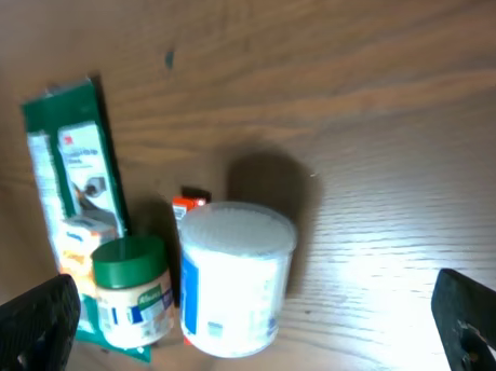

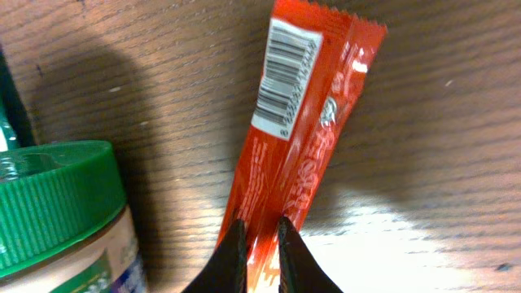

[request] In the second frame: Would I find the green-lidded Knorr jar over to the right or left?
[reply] Left
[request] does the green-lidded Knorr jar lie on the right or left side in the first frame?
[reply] Left
